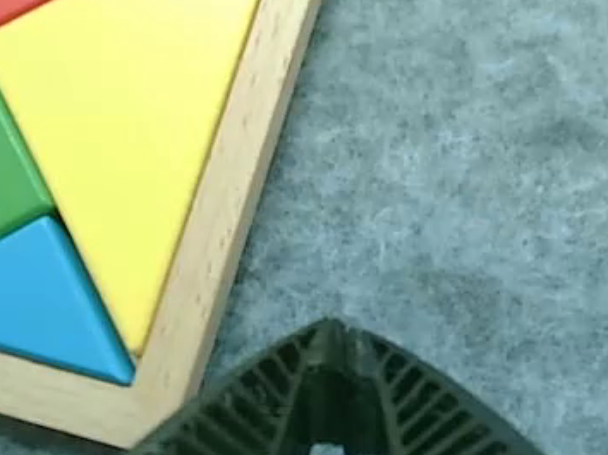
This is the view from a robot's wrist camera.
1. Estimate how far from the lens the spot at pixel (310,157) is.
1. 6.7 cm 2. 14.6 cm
2.
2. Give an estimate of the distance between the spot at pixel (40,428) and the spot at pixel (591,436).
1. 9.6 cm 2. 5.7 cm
1.
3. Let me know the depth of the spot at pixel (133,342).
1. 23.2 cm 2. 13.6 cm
2.
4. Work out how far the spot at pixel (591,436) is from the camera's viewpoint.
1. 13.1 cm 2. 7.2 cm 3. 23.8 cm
1.
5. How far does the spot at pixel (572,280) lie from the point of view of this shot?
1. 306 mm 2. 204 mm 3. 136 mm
3.
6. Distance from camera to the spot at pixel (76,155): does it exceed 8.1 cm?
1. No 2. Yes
2.
